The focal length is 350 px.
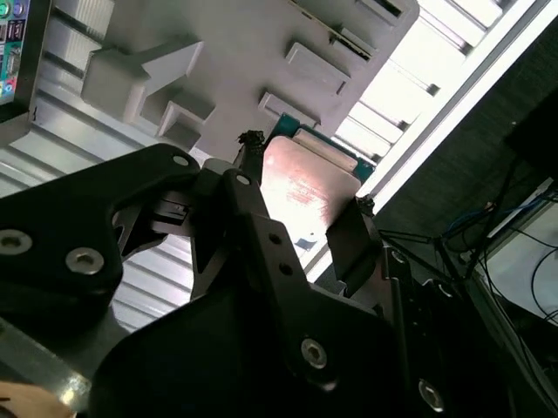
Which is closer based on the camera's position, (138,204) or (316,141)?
(138,204)

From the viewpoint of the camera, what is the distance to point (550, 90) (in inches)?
42.33

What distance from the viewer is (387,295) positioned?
0.096m

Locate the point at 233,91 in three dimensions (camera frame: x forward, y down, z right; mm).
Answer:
(316, -106, -40)

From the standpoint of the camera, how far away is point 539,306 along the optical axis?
136.6cm

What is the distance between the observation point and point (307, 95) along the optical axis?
0.312 meters

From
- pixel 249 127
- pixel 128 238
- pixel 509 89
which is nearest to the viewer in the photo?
pixel 128 238

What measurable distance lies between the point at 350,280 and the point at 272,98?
0.220 meters

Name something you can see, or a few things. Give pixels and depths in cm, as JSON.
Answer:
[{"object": "cpu", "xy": [308, 185], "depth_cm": 14.5}]

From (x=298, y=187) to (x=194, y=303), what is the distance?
84 mm

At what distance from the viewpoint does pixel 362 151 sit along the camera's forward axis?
346 millimetres

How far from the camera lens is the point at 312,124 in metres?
0.316

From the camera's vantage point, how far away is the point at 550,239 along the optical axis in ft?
3.907

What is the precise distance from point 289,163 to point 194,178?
4.7 cm

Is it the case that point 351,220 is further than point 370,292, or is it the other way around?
point 351,220

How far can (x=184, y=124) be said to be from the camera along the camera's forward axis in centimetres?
33.5

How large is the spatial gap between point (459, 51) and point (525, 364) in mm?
1046

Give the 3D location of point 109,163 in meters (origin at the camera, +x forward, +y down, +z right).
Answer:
(0.090, -0.012, -0.044)
